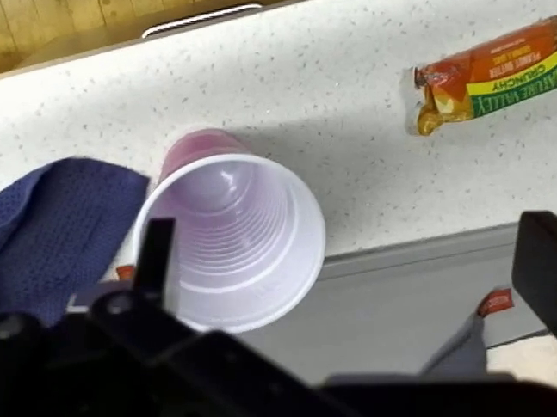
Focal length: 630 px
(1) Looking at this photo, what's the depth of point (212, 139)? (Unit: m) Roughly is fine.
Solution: I'd estimate 0.36 m.
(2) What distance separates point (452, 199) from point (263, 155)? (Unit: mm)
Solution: Estimated: 139 mm.
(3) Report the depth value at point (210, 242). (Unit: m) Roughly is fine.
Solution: That's 0.37 m.
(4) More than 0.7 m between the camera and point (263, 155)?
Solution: No.
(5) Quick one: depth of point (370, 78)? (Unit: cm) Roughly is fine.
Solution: Around 41 cm.
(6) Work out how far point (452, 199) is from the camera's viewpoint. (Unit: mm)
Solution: About 450 mm.
